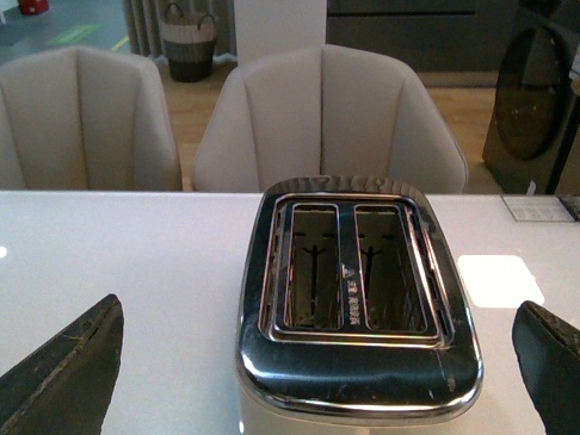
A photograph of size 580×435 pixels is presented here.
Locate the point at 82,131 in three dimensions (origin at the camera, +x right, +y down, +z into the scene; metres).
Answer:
(-0.425, -0.177, 0.959)

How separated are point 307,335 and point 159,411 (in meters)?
0.247

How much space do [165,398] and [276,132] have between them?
1.837 feet

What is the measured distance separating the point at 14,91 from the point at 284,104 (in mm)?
535

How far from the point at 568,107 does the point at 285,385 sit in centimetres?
181.2

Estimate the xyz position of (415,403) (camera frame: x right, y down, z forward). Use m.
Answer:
(0.067, 0.100, 0.257)

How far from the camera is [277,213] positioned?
0.407 meters

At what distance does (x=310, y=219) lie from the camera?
41.5 cm

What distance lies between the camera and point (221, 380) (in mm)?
489

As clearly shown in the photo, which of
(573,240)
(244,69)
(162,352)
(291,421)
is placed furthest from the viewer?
(244,69)

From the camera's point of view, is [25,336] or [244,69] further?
[244,69]

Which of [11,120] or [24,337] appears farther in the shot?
[11,120]

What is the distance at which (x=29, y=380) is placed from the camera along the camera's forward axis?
2.84 inches

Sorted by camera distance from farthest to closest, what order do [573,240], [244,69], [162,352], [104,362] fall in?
[244,69], [573,240], [162,352], [104,362]

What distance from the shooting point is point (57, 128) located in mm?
946

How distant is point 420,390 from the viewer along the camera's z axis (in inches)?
10.25

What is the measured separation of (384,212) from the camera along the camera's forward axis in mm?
411

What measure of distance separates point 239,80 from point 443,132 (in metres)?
0.386

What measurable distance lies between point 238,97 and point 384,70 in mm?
282

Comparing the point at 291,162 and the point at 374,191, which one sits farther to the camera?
the point at 291,162

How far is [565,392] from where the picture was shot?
86 millimetres

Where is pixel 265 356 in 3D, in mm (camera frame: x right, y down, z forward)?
(-14, 81, 277)

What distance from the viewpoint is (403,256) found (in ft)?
1.254
